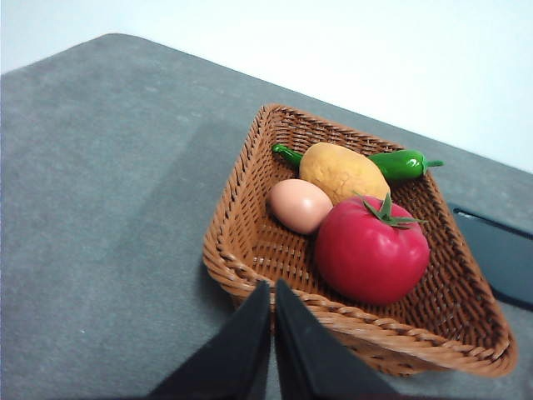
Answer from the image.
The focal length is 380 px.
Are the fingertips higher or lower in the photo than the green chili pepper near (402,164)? Lower.
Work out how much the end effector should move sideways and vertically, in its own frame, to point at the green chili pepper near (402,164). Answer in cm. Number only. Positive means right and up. +13.3, -3.2
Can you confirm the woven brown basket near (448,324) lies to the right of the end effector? Yes.
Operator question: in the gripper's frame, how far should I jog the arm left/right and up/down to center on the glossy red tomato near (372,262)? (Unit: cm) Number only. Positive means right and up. +6.3, -5.1
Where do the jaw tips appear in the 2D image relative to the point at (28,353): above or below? Above.
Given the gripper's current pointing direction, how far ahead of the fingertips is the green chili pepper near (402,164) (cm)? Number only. 27.6
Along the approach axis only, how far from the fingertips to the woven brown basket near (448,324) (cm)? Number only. 11.1
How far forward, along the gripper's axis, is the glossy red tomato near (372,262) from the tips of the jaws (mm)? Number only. 109
